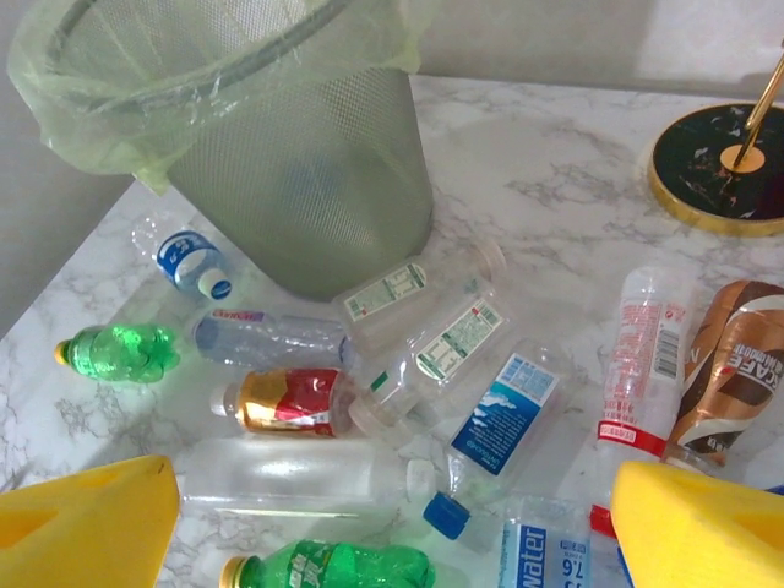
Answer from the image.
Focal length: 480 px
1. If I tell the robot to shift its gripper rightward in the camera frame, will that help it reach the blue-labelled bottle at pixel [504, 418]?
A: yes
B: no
A
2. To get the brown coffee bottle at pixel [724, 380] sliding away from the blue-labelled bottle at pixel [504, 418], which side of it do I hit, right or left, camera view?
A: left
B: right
A
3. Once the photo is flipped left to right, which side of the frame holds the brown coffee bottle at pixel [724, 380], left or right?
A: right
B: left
B
